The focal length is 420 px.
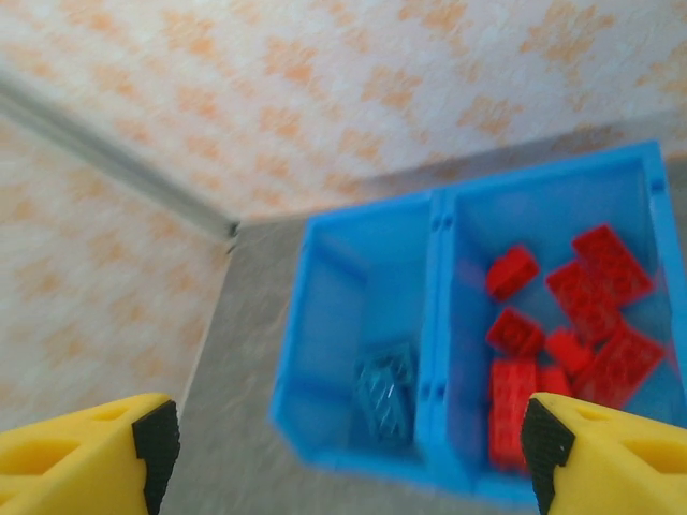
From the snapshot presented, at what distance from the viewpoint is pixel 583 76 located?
32.9 cm

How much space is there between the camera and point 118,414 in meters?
0.079

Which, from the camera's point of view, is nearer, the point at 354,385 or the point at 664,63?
the point at 664,63

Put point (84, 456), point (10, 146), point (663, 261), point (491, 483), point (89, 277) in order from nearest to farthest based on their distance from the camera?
1. point (84, 456)
2. point (663, 261)
3. point (491, 483)
4. point (10, 146)
5. point (89, 277)

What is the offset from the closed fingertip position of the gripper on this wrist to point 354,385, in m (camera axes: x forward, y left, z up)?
(0.351, -0.007, -0.104)

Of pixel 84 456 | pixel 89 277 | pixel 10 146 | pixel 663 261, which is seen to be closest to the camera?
pixel 84 456

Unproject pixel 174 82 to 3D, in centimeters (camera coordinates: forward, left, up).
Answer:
(44.1, 18.4, 18.2)

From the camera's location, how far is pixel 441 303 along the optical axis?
0.317m

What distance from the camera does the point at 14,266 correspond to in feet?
1.683

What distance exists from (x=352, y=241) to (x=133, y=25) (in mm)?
292

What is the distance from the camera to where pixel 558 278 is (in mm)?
365

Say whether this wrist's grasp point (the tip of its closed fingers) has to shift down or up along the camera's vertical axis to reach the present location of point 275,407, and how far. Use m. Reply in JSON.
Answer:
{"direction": "down", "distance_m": 0.099}

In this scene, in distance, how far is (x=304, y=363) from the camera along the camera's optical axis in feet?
1.294

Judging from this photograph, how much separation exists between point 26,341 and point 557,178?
2.030 feet

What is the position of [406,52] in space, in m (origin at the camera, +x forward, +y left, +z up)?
(0.344, -0.048, 0.166)

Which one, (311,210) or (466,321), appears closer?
(466,321)

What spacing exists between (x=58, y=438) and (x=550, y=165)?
333 mm

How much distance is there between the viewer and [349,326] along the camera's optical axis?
1.506ft

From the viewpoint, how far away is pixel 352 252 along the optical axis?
18.51 inches

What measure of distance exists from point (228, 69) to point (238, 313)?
1.130 feet

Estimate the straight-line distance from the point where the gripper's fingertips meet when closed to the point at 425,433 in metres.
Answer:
0.216

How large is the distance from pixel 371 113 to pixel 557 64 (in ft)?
0.554

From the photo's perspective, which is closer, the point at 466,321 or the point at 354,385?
the point at 466,321

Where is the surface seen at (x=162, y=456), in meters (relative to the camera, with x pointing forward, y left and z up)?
(0.086, 0.039, -0.042)

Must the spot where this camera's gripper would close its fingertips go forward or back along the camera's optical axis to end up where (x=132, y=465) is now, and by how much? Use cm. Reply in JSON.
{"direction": "back", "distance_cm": 1.8}

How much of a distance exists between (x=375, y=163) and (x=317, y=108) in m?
0.100

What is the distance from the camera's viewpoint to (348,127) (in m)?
0.446
